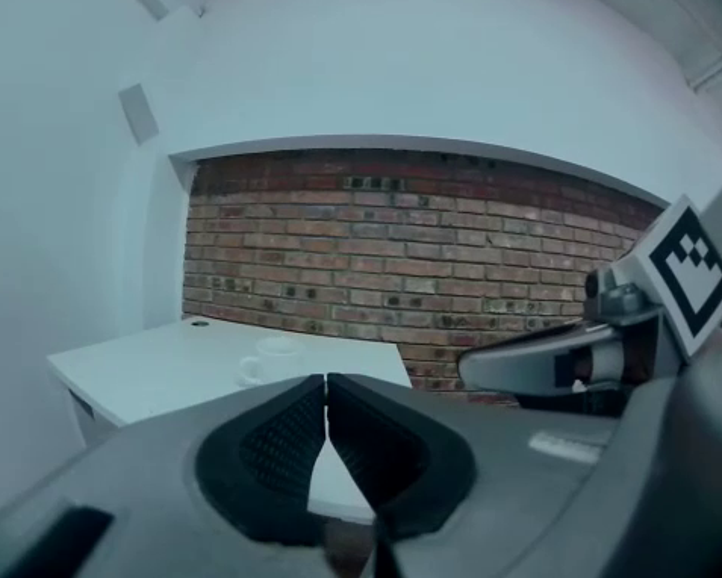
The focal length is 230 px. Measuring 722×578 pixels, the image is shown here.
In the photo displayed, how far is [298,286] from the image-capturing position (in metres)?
0.777

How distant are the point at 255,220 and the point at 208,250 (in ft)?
0.781

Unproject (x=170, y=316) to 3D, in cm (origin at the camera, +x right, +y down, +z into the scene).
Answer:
(-75.7, 13.1, 72.5)

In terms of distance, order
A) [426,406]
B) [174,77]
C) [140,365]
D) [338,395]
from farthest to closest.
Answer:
[174,77] → [140,365] → [338,395] → [426,406]

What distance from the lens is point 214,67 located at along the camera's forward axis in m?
0.541

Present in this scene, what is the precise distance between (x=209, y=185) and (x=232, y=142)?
25.0 centimetres

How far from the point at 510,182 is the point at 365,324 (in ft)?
2.430

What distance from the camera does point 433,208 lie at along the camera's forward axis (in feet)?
2.477

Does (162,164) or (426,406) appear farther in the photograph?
(162,164)

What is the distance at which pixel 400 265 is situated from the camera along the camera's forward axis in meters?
0.771

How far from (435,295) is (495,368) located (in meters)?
0.655

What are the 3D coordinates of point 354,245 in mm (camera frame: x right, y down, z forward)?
(-18, -146, 766)

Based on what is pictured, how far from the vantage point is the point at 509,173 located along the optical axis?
0.742m

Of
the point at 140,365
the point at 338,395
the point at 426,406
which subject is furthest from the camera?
the point at 140,365

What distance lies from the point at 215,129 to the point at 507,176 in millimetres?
1069

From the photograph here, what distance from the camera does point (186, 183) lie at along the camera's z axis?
715 mm

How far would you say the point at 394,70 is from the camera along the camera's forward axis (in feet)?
1.852

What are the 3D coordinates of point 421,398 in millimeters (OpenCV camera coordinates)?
(25, 44, 90)

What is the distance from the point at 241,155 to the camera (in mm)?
733

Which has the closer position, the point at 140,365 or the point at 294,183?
the point at 140,365

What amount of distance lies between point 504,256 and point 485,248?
82 millimetres

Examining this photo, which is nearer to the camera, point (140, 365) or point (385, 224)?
point (140, 365)

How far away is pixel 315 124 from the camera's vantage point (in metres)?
0.591
